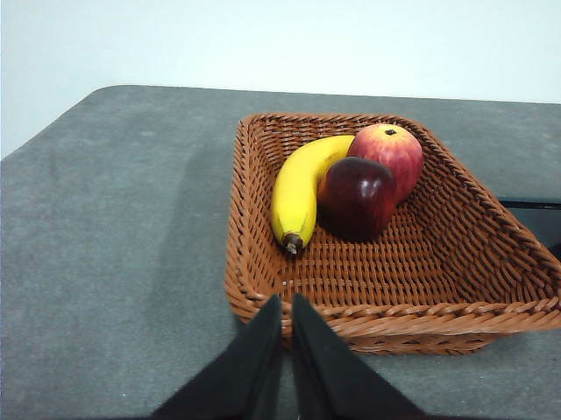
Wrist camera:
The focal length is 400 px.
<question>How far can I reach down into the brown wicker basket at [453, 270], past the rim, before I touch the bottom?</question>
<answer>Approx. 5.3 cm</answer>
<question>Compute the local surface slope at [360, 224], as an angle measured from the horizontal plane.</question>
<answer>Approx. 87 deg</answer>
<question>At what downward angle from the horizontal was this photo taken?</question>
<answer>Approx. 33 deg</answer>
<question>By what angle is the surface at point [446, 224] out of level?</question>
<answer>Approx. 68 deg</answer>
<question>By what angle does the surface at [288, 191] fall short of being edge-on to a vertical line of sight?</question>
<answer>Approx. 78 deg</answer>
